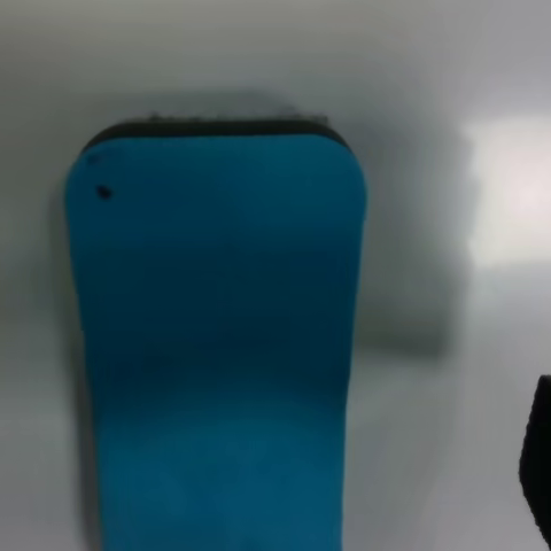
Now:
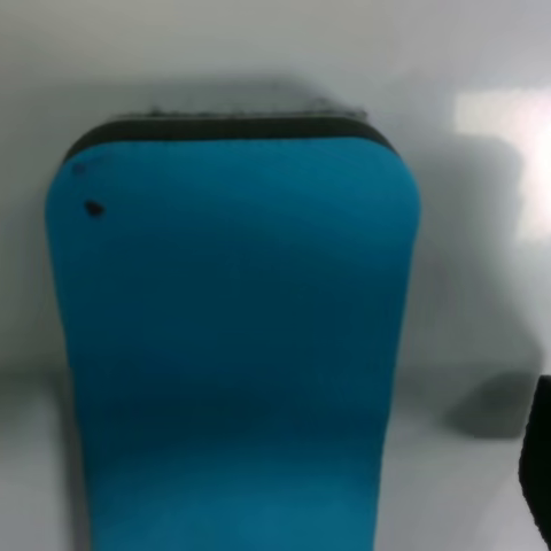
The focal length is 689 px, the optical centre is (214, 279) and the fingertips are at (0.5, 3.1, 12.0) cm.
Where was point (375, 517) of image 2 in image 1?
[343, 457]
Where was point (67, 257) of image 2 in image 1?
[83, 237]
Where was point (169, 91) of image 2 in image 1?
[167, 99]
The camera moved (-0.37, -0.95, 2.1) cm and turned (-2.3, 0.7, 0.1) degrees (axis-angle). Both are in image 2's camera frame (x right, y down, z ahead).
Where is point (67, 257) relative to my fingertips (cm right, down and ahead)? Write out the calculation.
In image 1: (83, 237)
Lens distortion: small
Without the rotation = (83, 237) rotated by (2.3, -0.7, -0.1) degrees = (74, 209)
Shift in y = 209 - 257 = -48 px
Pixels from centre = 209 - 279 = -70 px
Depth = (focal length × move down - pixels from centre × move ahead) / shift = (689 × (-0.95) - (-70) × 2.1) / (-48) = (-654.55 - (-147)) / (-48) = -507.55 / (-48) = 10.6 cm
Right of the camera = (x - centre x) × depth / focal length = (67 - 214) × 10.6 / 689 = -2.3 cm
Down from the camera = (y - centre y) × depth / focal length = (257 - 279) × 10.6 / 689 = -0.3 cm
From the fingertips = (right, down, depth) - fingertips = (-2.3, -0.3, 10.6) - (0.5, 3.1, 12.0) = (-2.8, -3.4, -1.4) cm
Between the fingers? no
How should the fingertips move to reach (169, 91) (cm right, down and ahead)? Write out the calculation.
In image 1: (167, 99)
Lens distortion: small
Without the rotation = (167, 99) rotated by (2.3, -0.7, -0.1) degrees = (158, 69)
Shift in y = 69 - 91 = -22 px
Pixels from centre = 69 - 279 = -210 px
Depth = (focal length × move down - pixels from centre × move ahead) / shift = (689 × (-0.95) - (-210) × 2.1) / (-22) = (-654.55 - (-441)) / (-22) = -213.55 / (-22) = 9.7 cm
Right of the camera = (x - centre x) × depth / focal length = (169 - 214) × 9.7 / 689 = -0.6 cm
Down from the camera = (y - centre y) × depth / focal length = (91 - 279) × 9.7 / 689 = -2.6 cm
From the fingertips = (right, down, depth) - fingertips = (-0.6, -2.6, 9.7) - (0.5, 3.1, 12.0) = (-1.1, -5.7, -2.3) cm
Between the fingers? no
